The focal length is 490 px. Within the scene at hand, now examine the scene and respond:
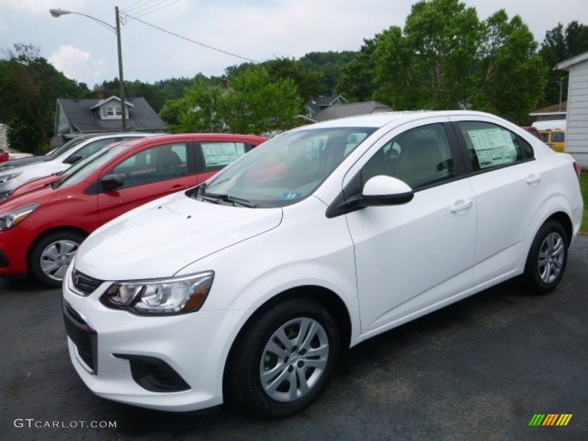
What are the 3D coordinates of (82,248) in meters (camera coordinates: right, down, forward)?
(-1.36, 0.18, 3.17)

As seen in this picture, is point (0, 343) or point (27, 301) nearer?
point (0, 343)

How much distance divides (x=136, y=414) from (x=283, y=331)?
1023 millimetres

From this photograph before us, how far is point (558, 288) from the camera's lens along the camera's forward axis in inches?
182

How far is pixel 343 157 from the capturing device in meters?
3.20

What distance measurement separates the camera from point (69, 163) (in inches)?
405

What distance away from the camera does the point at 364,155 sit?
3.16 meters

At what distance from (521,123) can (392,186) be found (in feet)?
85.5

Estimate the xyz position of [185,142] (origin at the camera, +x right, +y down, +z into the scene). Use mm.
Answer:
(-1351, -973, 6137)

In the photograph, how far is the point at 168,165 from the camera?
19.7 ft

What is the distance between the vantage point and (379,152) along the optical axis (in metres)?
3.23

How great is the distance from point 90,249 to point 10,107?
170 ft

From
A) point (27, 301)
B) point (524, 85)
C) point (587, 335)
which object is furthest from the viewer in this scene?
point (524, 85)

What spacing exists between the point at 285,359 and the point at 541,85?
25.3 m

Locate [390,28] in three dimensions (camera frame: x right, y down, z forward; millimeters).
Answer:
(4709, -9349, 24062)

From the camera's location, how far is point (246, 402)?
259 cm

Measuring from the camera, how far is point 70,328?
110 inches

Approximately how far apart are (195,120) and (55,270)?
49.7 feet

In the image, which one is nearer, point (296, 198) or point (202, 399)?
point (202, 399)

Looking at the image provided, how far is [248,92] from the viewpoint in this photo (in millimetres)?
20750

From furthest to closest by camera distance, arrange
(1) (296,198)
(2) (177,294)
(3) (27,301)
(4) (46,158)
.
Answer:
(4) (46,158) > (3) (27,301) > (1) (296,198) > (2) (177,294)

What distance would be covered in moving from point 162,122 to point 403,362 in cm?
5278

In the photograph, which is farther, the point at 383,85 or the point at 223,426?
the point at 383,85
